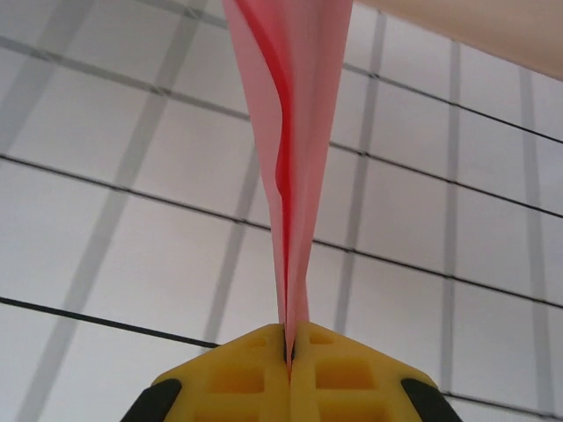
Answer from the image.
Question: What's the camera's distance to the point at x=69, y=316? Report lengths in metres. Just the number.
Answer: 0.244

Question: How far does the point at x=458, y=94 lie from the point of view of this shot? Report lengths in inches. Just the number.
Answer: 15.8

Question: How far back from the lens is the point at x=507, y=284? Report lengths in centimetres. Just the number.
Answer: 33.5

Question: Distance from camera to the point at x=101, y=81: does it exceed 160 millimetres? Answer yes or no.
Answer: Yes.

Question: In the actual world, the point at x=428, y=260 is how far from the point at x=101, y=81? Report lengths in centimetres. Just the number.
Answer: 33.9

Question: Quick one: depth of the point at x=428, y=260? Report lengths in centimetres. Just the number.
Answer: 32.3

